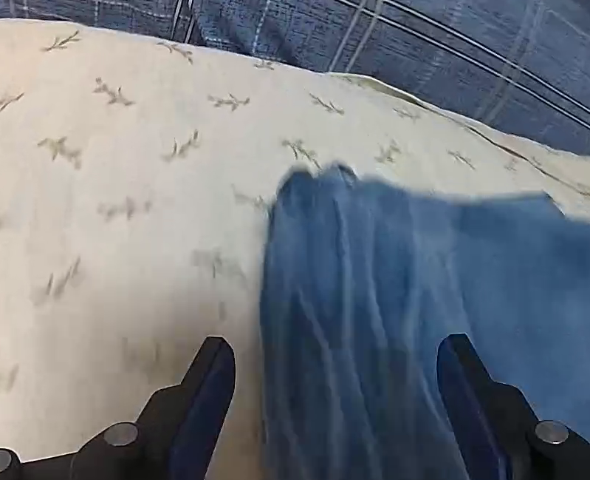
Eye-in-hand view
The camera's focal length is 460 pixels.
- How far apart, point to point, are the spot at pixel 25,417 and the spot at pixel 252,148?
(A) 21.2 cm
(B) 46.0 cm
- A
- In the actual world, the spot at pixel 390,174 is how far from the spot at pixel 434,136?
(A) 1.8 cm
(B) 4.7 cm
(C) 7.7 cm
(D) 2.9 cm
- C
- What's the distance from my viewpoint to the spot at pixel 434,136?
(A) 37.1 cm
(B) 17.9 cm
- A
